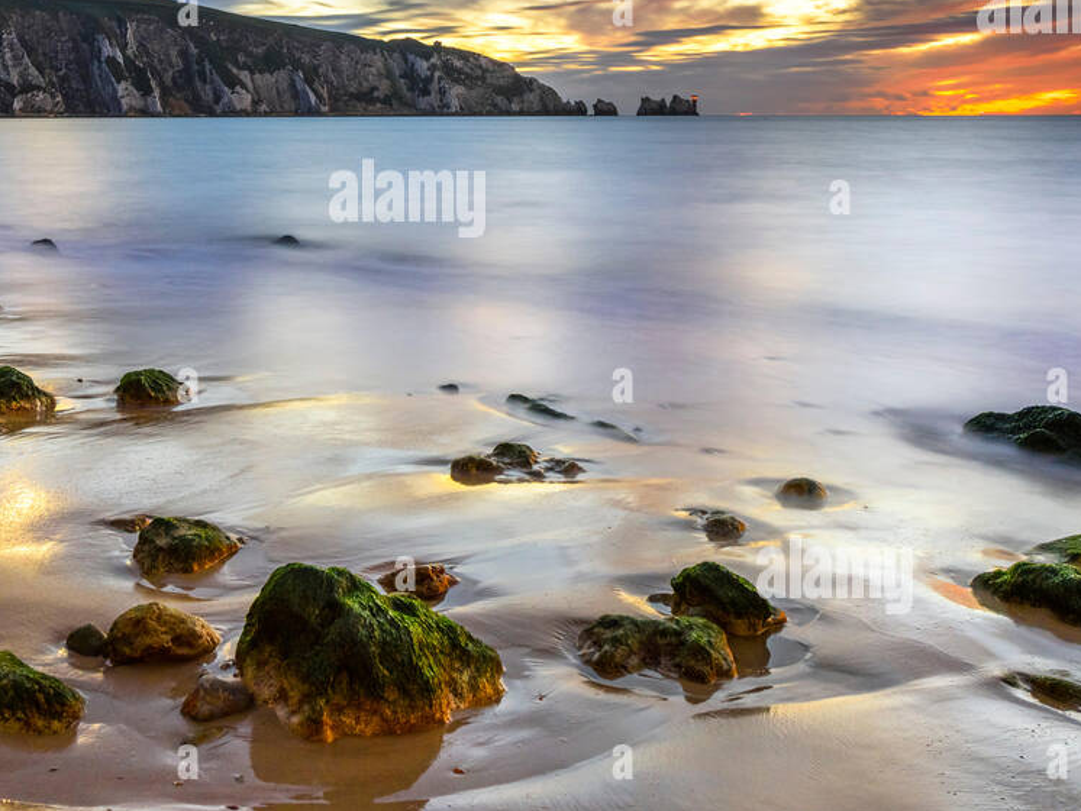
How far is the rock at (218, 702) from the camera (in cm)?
375.6
